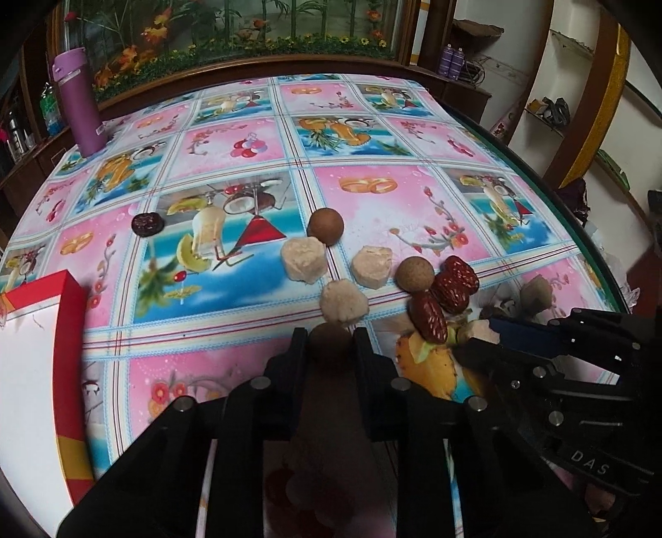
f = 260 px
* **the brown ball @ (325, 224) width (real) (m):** 0.02
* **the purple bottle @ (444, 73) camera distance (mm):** 965
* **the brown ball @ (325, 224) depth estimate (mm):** 151
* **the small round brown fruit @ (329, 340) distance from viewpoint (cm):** 11
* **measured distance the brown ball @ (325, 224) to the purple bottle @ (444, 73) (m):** 1.49
